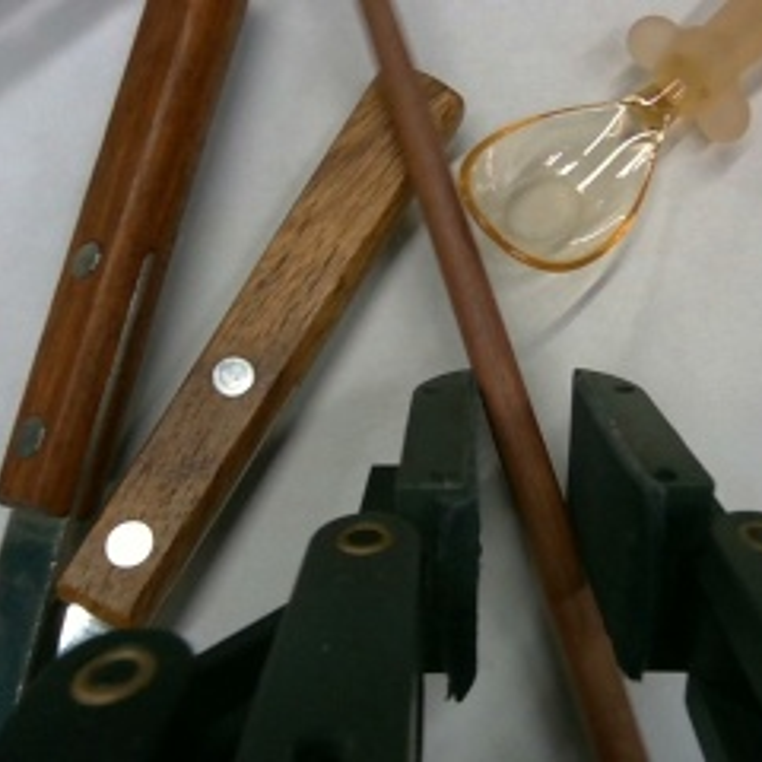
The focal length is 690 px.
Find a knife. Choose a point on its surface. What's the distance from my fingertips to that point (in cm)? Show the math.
Where the fingertips would meet: pixel (525, 427), depth ~ 11.4 cm
Knife: pixel (166, 503), depth ~ 9.7 cm
Forward = object depth - fingertip depth = 9.7 - 11.4 = -1.7 cm
Right of the fingertips ~ -5.2 cm
Down from the fingertips ~ 1.0 cm
Distance = sqrt(forward**2 + right**2 + down**2) = sqrt((-1.7)**2 + (-5.2)**2 + 1.0**2) = 5.6 cm
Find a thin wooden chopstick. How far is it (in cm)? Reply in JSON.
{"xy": [576, 620], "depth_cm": 8.9}
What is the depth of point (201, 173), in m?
0.121
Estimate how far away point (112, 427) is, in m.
0.101
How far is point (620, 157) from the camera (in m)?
0.126
